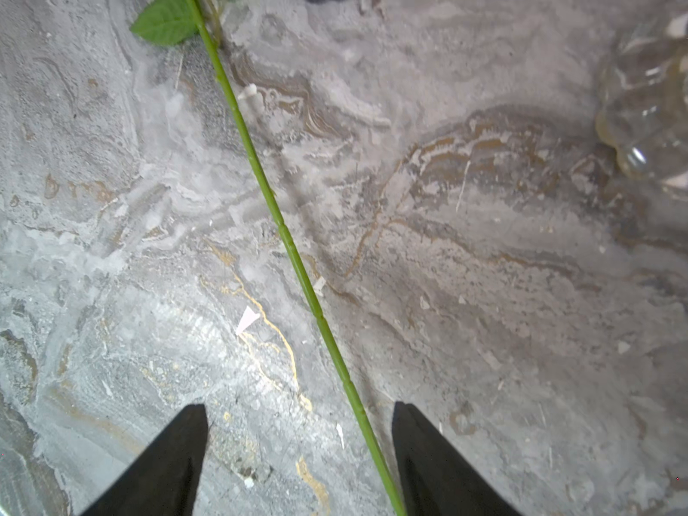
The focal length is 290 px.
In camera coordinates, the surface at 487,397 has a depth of 17.0 cm.
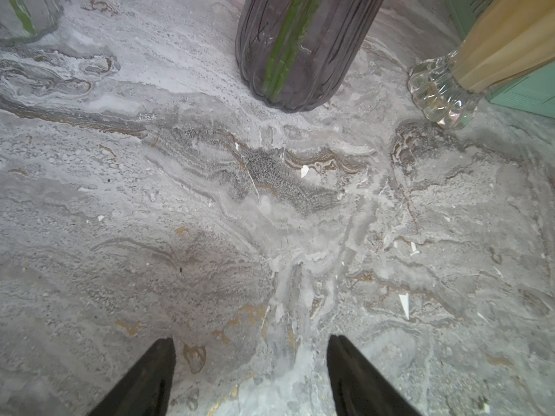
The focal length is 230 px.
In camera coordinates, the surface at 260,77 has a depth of 18.9 cm.
